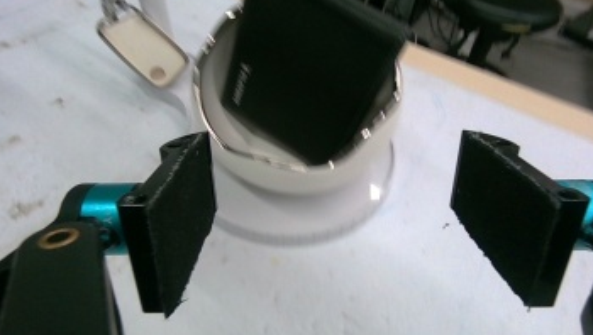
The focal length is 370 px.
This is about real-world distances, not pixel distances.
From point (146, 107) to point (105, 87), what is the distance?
5.2 centimetres

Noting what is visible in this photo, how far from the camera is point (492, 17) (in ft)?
3.032

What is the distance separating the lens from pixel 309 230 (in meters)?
0.241

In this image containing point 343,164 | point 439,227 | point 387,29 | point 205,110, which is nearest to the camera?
point 387,29

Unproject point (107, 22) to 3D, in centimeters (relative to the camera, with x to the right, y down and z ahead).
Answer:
(-15.0, -11.5, 29.7)

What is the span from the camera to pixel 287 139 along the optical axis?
0.239 meters

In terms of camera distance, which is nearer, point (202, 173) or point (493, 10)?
point (202, 173)

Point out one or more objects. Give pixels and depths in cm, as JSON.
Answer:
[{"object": "bowl", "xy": [302, 176], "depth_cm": 21.0}, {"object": "tag", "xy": [144, 49], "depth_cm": 31.5}, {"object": "wallet", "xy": [310, 66], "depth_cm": 20.6}]

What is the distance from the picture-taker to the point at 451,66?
41.2 centimetres

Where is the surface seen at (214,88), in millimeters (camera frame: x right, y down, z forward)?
(-56, -54, 253)

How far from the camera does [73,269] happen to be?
0.059 metres

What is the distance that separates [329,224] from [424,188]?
0.301ft

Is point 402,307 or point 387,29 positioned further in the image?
point 402,307

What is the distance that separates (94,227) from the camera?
72mm

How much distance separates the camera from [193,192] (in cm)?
9.2

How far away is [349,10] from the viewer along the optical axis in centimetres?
18.3

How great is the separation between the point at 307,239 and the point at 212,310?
0.076 metres

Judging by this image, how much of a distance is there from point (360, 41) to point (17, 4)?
45.4cm
